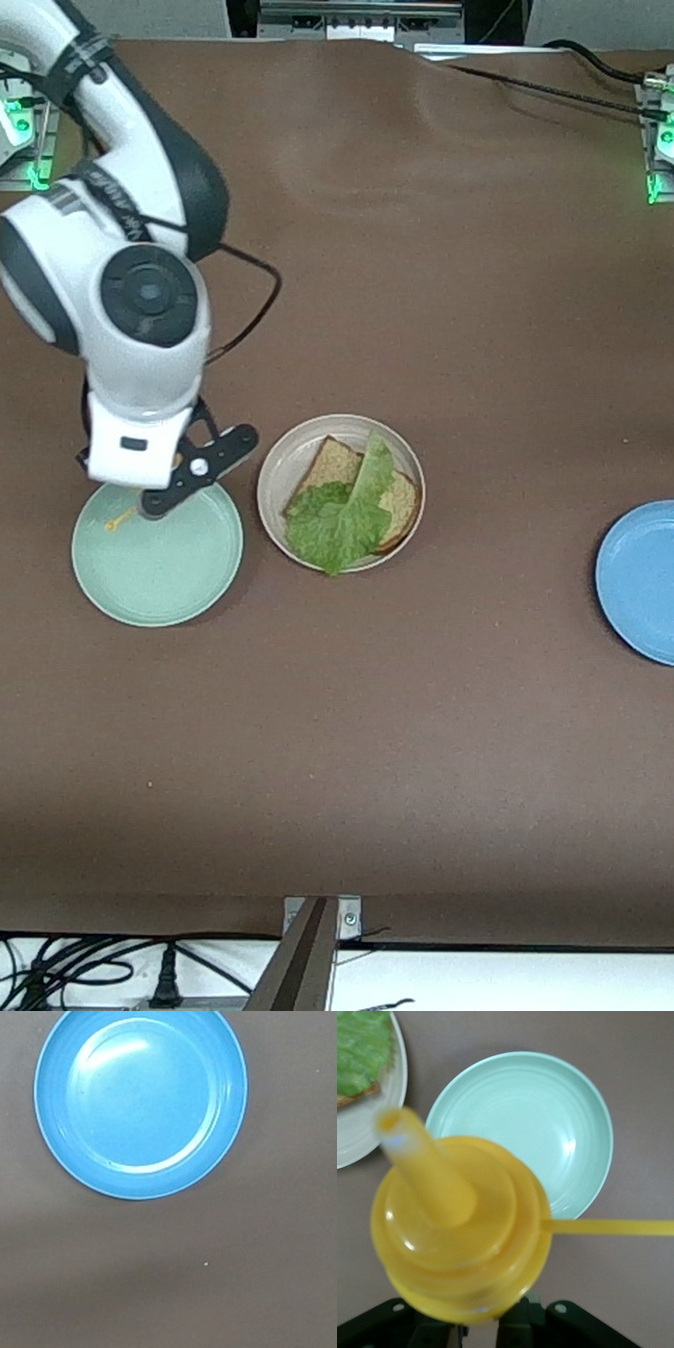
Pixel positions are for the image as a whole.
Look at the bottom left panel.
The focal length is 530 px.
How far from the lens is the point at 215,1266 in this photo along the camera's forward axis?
0.565 metres

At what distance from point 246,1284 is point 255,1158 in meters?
0.134

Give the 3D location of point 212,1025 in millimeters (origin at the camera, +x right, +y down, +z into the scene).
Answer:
(38, -139, 511)

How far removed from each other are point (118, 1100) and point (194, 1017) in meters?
0.100

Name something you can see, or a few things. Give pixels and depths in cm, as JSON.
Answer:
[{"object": "blue plate", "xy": [140, 1087], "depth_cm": 51.4}]

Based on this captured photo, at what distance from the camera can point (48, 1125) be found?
1.609 feet

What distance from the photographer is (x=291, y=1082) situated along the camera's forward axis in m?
0.553

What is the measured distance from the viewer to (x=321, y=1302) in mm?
596

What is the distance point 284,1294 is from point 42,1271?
0.857ft

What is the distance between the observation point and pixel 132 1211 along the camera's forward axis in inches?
21.17

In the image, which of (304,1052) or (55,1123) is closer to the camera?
(55,1123)

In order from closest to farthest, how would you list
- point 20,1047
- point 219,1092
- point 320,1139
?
point 20,1047 < point 219,1092 < point 320,1139

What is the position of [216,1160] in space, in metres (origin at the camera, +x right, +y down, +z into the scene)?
(0.044, -0.016, 0.527)

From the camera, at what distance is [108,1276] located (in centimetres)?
54.3

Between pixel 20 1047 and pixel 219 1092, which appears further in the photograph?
pixel 219 1092

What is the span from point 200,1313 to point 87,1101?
0.831 ft

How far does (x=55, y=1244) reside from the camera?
0.526 metres

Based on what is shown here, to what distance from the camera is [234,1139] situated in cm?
54.9
